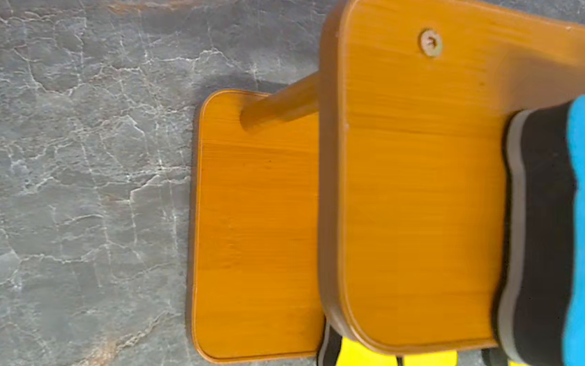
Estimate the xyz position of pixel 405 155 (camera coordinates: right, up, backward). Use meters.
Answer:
(0.030, 0.008, -0.135)

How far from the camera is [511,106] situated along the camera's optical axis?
0.510 ft

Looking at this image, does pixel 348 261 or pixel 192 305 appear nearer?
pixel 348 261

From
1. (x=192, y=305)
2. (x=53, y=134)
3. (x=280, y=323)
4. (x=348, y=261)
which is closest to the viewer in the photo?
(x=348, y=261)

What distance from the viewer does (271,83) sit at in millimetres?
276

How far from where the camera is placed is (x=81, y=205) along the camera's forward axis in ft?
0.73

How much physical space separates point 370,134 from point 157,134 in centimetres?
14.6

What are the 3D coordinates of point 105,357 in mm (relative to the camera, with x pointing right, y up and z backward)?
(-93, -80, -226)

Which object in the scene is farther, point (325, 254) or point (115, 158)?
point (115, 158)

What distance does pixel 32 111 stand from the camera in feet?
0.70

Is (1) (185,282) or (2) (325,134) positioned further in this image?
(1) (185,282)

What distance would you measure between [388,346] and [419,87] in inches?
2.62

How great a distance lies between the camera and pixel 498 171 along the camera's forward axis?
151 millimetres

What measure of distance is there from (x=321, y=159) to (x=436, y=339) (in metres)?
0.06

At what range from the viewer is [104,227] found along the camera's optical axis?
0.23 m

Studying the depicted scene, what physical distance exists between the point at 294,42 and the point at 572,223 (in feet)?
0.62

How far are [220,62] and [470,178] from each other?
161 mm

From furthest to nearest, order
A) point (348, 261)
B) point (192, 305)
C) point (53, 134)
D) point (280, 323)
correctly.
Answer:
point (280, 323) > point (192, 305) > point (53, 134) > point (348, 261)

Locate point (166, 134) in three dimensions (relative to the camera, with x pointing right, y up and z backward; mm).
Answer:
(-69, 25, -245)

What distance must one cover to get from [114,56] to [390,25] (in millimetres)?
157

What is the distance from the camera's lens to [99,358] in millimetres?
225

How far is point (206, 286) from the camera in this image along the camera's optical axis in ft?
0.80

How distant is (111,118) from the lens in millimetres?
231
